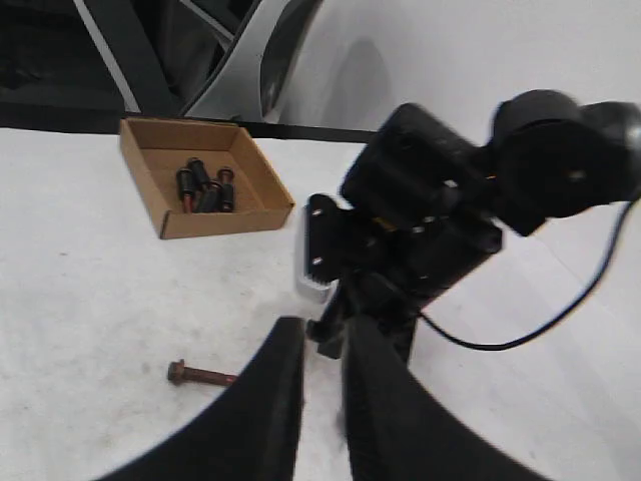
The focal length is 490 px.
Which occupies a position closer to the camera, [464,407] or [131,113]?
[464,407]

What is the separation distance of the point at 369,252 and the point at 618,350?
0.55m

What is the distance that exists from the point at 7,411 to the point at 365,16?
1.04 meters

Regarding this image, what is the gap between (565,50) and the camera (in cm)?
77.0

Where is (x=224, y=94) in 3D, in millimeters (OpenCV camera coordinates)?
(-147, -189, 754)

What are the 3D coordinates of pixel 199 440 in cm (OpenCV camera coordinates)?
(-1.6, 3.0, 6.7)

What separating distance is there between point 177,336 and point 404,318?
0.20 meters

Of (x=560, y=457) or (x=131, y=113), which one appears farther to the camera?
(x=131, y=113)

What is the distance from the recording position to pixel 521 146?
0.27 metres

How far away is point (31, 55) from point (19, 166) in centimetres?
167.0

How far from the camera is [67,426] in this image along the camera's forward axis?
34.4 centimetres

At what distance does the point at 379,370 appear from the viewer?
0.09m

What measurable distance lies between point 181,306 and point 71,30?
2.07m

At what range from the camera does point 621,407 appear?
1.987ft

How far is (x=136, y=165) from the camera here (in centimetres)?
53.8

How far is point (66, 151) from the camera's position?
1.779ft

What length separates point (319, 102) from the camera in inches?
51.52

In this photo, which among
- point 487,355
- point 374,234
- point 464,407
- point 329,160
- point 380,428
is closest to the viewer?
point 380,428

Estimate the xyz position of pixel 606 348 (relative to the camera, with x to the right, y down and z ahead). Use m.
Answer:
(0.393, 0.178, 0.689)

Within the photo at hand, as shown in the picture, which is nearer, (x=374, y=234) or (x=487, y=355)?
(x=374, y=234)

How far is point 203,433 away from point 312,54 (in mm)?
1328

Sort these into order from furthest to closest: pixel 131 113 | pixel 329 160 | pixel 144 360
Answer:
pixel 329 160 > pixel 131 113 > pixel 144 360

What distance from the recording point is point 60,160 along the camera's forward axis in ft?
1.73
